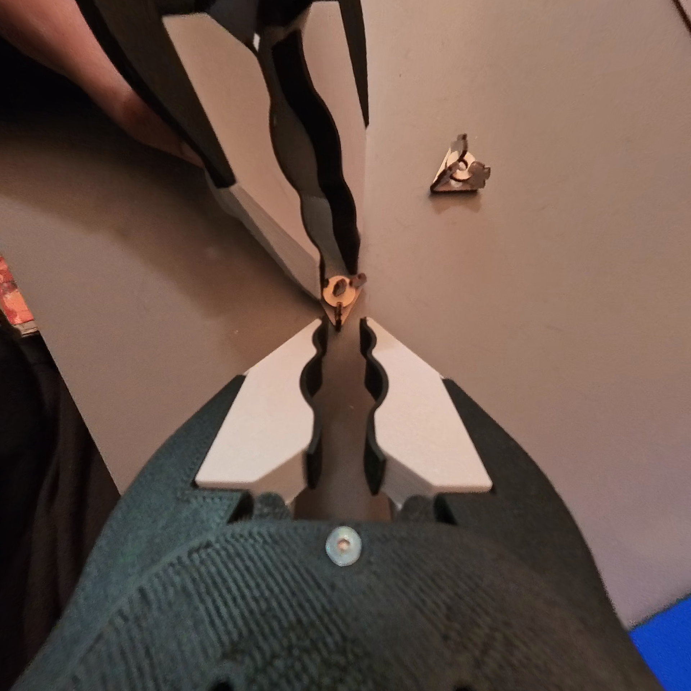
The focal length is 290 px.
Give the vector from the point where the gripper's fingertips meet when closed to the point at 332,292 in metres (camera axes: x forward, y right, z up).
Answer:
(0.001, -0.007, 0.014)

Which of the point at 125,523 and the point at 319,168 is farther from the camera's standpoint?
the point at 319,168

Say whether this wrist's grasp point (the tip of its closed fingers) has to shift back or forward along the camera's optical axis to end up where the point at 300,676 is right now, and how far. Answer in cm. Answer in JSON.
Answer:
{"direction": "back", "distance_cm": 11.5}

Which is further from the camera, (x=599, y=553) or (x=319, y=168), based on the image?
(x=599, y=553)

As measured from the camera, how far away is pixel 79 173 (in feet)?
0.532

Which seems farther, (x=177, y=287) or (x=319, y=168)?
(x=177, y=287)

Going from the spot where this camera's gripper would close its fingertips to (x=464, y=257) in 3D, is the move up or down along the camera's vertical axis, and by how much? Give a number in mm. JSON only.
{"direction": "up", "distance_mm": 38}

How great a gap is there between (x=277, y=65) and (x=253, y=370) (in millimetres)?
116

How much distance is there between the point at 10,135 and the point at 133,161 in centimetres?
6.7

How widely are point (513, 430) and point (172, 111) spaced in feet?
0.680

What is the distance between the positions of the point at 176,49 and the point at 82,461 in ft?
0.913

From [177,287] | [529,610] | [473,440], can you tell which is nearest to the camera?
[529,610]

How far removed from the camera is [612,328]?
0.176m

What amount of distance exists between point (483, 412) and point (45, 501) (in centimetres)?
30.6

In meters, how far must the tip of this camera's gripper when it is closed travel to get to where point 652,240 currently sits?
0.200

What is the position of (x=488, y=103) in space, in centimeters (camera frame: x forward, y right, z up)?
(18.0, 8.9, 15.0)

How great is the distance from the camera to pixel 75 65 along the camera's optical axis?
0.100 m

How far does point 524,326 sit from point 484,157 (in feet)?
0.347

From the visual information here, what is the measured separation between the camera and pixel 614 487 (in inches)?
6.71

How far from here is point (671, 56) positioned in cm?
18.8

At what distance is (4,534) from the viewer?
192mm

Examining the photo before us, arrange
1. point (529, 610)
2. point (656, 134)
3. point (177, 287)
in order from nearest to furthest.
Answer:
point (529, 610), point (177, 287), point (656, 134)

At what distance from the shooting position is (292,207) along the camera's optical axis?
115 millimetres

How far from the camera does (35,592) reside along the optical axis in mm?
204

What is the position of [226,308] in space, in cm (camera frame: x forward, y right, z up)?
(16.4, -6.7, 2.1)

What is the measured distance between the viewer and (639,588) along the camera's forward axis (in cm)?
16.8

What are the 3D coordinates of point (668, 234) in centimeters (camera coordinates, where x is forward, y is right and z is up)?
(18.2, 20.2, 7.0)
